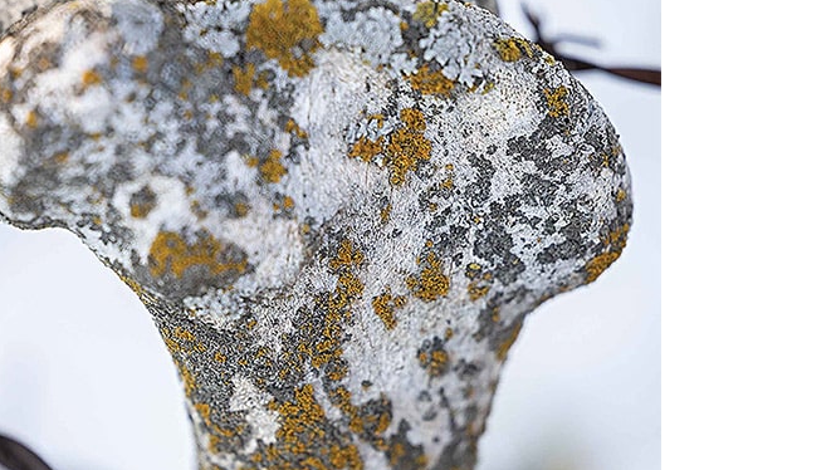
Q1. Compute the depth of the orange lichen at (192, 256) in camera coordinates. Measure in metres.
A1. 0.293 metres

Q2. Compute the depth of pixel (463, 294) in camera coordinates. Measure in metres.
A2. 0.314 metres

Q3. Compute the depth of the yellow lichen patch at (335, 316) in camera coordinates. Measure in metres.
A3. 0.310 metres

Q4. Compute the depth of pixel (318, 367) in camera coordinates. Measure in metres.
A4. 0.315 metres

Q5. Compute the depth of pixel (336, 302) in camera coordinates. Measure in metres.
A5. 0.309 metres

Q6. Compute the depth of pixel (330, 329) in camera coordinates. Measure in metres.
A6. 0.311 metres

